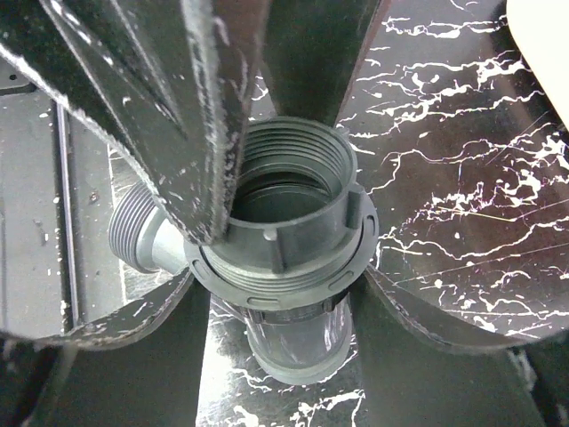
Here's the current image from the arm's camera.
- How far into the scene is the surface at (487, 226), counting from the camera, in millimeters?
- 320 mm.
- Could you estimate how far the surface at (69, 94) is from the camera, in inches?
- 2.9 in.
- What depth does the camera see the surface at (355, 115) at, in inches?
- 13.2 in.
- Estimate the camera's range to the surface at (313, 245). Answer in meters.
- 0.102 m.
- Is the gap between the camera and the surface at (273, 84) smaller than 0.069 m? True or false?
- False.
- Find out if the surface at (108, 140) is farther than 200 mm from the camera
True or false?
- False.
